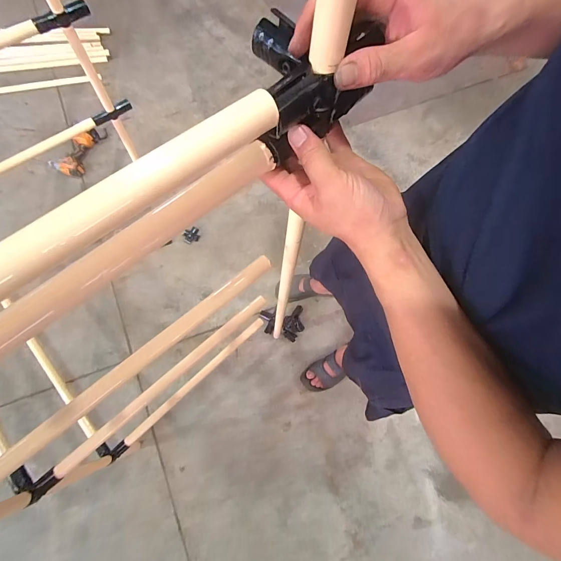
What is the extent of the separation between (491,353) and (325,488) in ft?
3.814

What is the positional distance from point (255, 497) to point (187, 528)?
0.261 metres

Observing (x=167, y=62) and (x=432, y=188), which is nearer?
(x=432, y=188)

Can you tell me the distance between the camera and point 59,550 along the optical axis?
43.78 inches

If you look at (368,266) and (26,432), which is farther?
(26,432)

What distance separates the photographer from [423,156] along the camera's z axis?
167.7 centimetres

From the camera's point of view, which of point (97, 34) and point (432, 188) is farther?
point (97, 34)

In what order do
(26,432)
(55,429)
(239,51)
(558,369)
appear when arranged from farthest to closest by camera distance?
(239,51) > (26,432) > (55,429) > (558,369)

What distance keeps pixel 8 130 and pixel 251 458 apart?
202.9cm

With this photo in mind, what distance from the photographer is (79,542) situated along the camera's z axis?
112.0 centimetres

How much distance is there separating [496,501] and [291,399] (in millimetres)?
1073

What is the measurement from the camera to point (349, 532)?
115.2 centimetres

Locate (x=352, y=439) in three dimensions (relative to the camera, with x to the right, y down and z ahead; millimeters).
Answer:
(280, 614, 1240)

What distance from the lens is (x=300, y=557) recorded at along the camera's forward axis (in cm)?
113.5

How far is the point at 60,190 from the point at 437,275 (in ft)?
5.868

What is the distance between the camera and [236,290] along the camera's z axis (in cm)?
51.3

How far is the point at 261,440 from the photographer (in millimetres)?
1216

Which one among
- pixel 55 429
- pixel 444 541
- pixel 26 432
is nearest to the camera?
pixel 55 429

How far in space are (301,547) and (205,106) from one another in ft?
6.861

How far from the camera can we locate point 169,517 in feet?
3.801

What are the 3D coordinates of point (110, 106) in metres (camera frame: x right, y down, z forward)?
(-0.555, -0.568, 1.048)

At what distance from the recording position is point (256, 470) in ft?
3.887

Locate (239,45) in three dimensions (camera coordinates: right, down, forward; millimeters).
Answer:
(-248, -1425, 1946)
